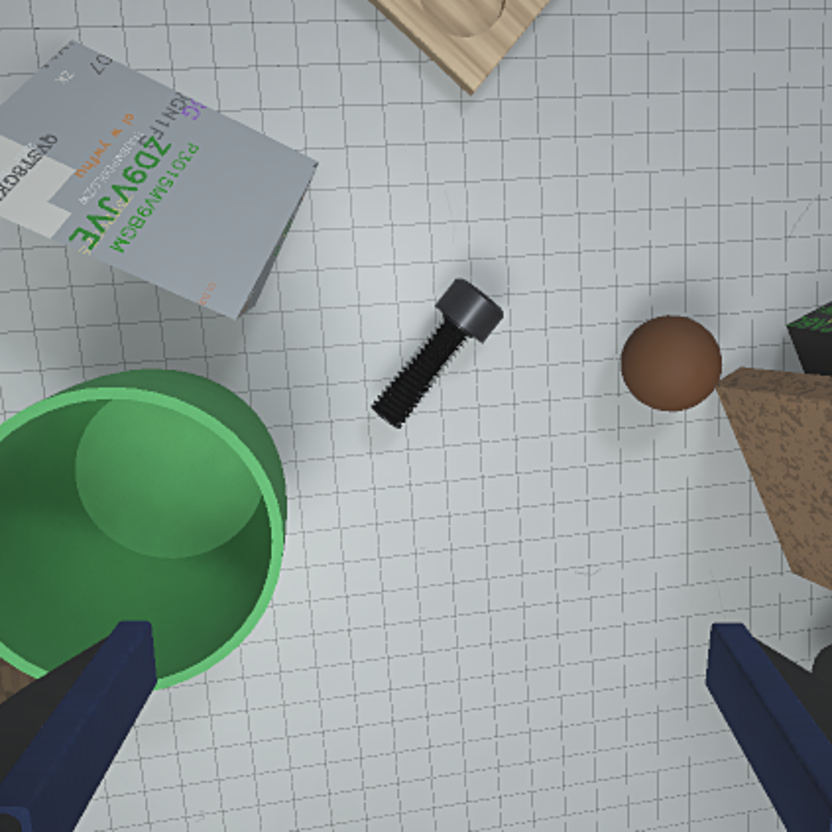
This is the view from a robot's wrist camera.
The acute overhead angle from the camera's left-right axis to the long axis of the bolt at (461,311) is 52 degrees.
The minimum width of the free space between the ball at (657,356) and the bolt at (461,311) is 52 mm.
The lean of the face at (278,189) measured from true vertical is 46 degrees.
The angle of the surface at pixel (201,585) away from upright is 11 degrees.
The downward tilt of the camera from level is 75 degrees.
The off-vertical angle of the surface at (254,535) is 12 degrees.
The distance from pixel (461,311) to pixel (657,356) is 79 mm.
